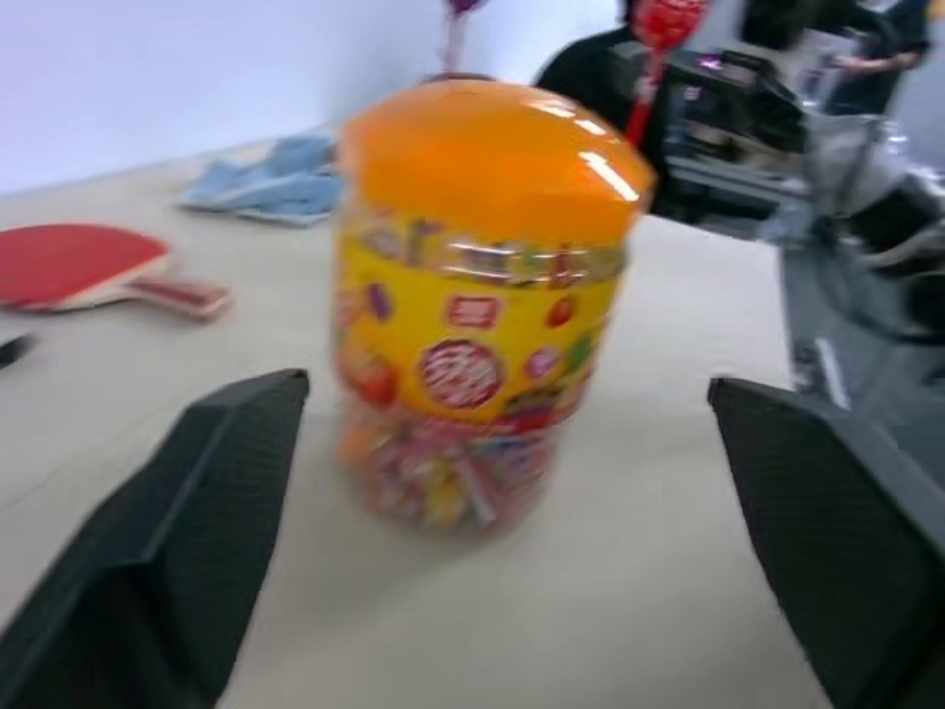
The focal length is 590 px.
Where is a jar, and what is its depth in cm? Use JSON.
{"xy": [482, 281], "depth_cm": 21.2}
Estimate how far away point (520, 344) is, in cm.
22.4
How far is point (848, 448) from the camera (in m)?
0.07
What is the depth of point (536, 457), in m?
0.26
